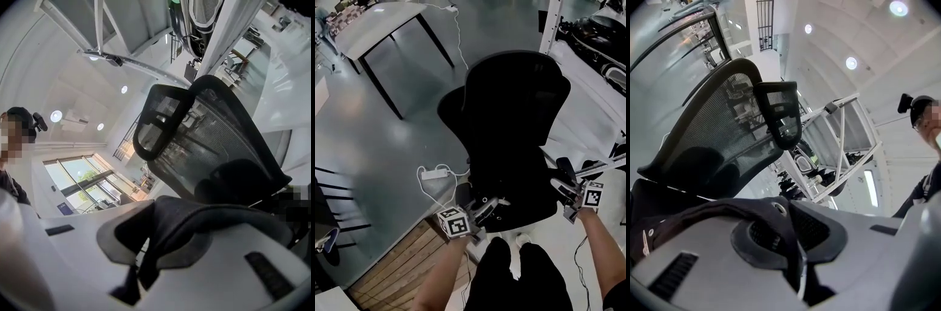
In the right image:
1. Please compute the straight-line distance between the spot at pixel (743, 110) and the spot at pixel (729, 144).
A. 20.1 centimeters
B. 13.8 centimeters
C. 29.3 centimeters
B
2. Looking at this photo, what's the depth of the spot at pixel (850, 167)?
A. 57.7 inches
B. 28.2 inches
B
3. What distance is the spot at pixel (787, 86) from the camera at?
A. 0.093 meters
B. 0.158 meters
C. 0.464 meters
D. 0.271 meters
D
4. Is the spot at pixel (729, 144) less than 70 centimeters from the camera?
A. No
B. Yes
B
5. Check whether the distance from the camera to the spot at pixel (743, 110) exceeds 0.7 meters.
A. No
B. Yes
A
